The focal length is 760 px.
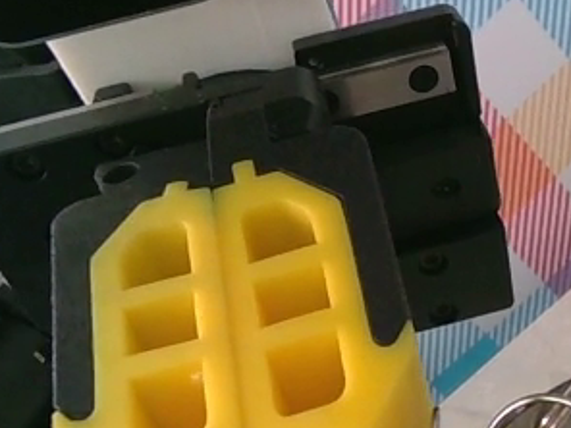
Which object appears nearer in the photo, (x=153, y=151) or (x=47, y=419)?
(x=153, y=151)

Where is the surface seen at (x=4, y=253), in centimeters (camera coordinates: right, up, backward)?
(-5.2, -0.8, -15.4)

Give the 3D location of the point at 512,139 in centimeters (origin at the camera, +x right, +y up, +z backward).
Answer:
(23.3, 7.7, -75.8)

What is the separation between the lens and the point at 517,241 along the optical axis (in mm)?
793

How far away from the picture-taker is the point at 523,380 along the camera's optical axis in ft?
2.29

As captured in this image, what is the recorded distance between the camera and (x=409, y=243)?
0.529ft

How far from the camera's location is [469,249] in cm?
16.0

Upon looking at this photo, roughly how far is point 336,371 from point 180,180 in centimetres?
4.6

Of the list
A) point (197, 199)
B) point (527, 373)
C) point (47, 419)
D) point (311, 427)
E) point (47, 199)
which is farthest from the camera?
point (527, 373)

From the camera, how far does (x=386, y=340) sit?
0.10 meters

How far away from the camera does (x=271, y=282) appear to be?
113mm

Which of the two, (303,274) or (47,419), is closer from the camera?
(303,274)

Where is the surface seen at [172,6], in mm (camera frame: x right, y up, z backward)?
(-18, 33, -126)

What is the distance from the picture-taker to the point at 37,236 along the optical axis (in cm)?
15.2

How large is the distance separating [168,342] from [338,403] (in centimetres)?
3.0

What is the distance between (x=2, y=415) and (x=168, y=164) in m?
0.36

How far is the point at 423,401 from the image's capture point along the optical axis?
4.05 inches

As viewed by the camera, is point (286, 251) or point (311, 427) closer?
point (311, 427)

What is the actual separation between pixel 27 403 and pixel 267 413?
39.4 centimetres

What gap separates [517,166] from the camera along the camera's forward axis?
76.7 centimetres

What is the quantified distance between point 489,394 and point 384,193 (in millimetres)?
627

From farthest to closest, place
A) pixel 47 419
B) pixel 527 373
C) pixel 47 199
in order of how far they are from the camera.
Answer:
1. pixel 527 373
2. pixel 47 419
3. pixel 47 199
